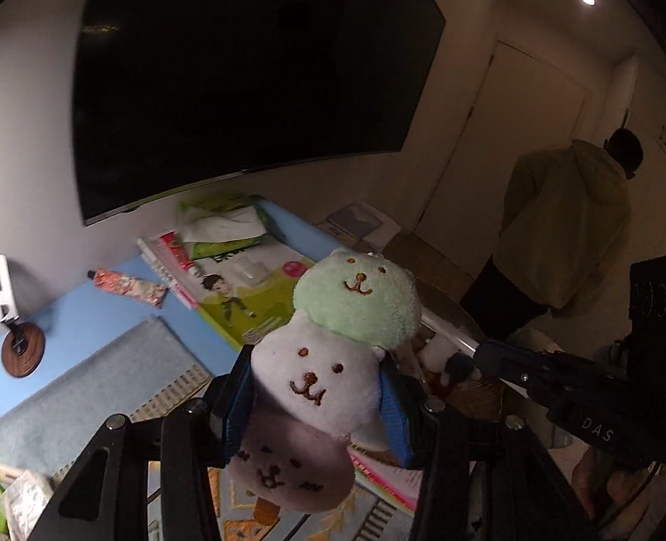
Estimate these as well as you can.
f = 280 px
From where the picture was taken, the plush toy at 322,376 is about 97mm away.
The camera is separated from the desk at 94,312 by 292mm.
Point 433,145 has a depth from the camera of 1588mm.
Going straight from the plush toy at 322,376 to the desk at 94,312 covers 392mm.
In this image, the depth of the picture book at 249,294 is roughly 390mm.
